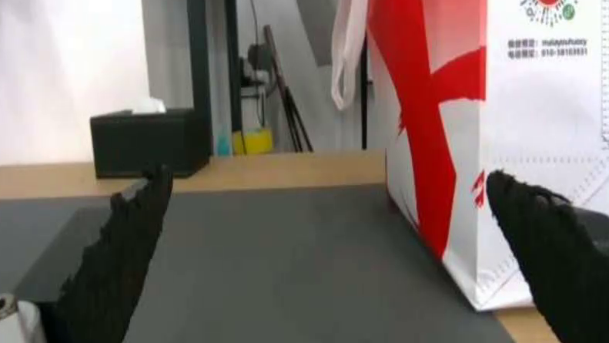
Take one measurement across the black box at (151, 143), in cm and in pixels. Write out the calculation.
Real size ≈ 22.6 cm
Opposite edges: (92, 144), (210, 143)
Apparent size = sqrt((210 - 92)^2 + (144 - 143)^2) = 118 px
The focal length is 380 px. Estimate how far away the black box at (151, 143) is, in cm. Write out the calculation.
Distance from the camera = focal length * real size / apparent size = 380 * 22.6 / 118 = 72.8 cm
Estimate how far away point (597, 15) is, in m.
0.275
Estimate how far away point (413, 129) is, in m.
0.345
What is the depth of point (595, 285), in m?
0.081
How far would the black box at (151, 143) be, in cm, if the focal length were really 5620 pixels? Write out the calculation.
Distance from the camera = focal length * real size / apparent size = 5620 * 22.6 / 118 = 1076.4 cm
